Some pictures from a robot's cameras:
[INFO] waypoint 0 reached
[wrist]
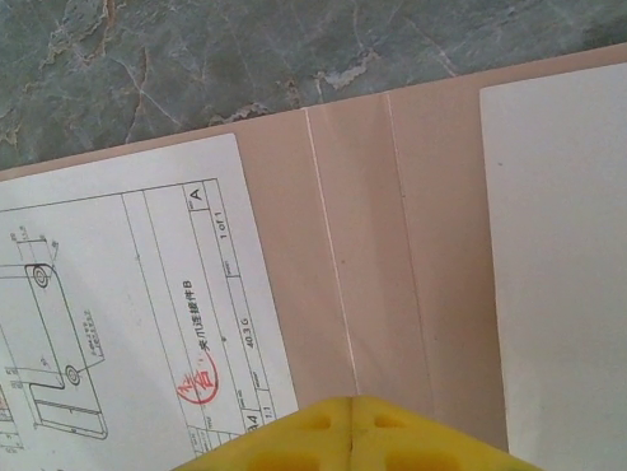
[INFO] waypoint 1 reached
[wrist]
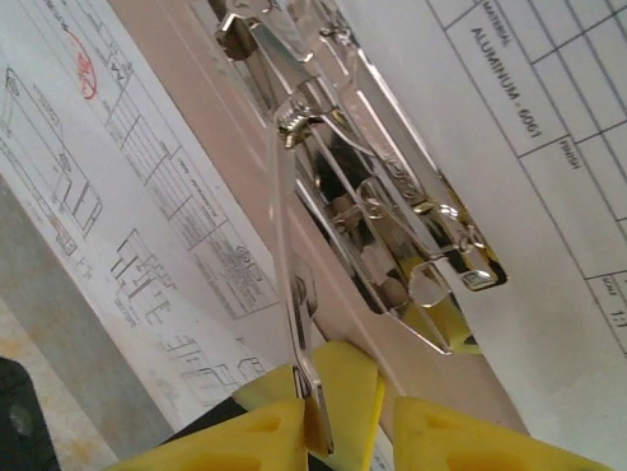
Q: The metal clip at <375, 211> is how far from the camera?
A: about 11.0 centimetres
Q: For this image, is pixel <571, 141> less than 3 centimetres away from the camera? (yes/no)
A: no
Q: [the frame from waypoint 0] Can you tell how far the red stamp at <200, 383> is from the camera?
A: about 15.5 centimetres
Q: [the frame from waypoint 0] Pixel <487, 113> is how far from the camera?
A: about 9.2 centimetres
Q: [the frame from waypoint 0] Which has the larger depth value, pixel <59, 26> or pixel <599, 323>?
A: pixel <59, 26>
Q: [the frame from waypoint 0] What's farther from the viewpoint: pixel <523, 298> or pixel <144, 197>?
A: pixel <144, 197>
